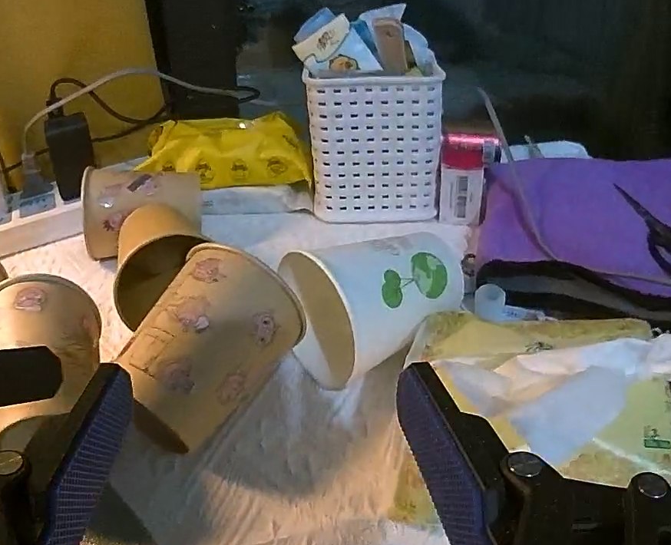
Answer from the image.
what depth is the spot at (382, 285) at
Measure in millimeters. It's roughly 217 mm from the lens.
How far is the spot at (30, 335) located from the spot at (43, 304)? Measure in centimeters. Looks like 2.1 cm.
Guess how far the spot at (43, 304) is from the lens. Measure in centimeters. Around 19.3 cm.
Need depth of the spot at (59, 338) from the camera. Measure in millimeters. 185 mm from the camera.
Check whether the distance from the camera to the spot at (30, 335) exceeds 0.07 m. Yes
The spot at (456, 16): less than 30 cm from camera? No
